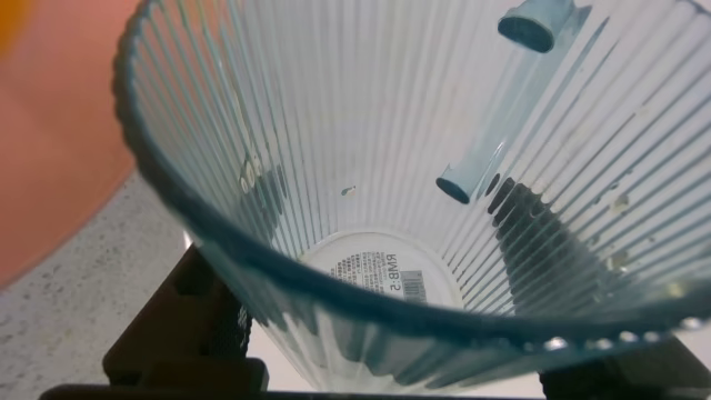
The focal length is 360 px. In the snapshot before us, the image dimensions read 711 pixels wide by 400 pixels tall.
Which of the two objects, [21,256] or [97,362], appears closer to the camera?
[21,256]

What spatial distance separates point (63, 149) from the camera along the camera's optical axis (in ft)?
0.278

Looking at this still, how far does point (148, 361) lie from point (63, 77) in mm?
73

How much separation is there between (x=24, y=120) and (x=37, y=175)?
0.013m

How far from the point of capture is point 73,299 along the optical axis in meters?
0.195

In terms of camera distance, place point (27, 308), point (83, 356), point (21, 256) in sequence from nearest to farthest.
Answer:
point (21, 256)
point (27, 308)
point (83, 356)

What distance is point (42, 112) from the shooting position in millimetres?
84

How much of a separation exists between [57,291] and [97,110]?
14.2 centimetres

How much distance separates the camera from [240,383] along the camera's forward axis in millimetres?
60

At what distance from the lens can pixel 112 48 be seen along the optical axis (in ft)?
0.305

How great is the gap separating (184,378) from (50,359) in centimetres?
19.5

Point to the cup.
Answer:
[367, 167]

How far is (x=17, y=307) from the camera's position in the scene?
6.32 inches

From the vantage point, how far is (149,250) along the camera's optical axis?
0.839 feet

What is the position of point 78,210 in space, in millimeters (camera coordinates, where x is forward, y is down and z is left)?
(82, 1, 63)

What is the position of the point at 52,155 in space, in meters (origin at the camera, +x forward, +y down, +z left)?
(0.083, -0.011, 0.070)

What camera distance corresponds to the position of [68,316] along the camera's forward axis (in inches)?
7.62

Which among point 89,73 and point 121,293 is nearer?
point 89,73
